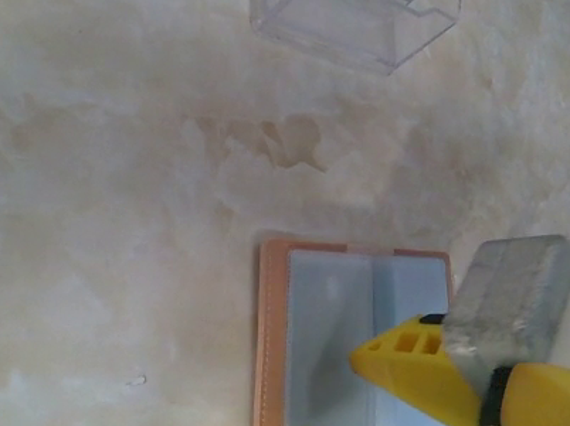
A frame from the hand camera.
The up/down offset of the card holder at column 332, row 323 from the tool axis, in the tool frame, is 10 cm down.
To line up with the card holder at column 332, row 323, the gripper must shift right.
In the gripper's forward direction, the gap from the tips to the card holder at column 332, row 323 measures 13 cm.
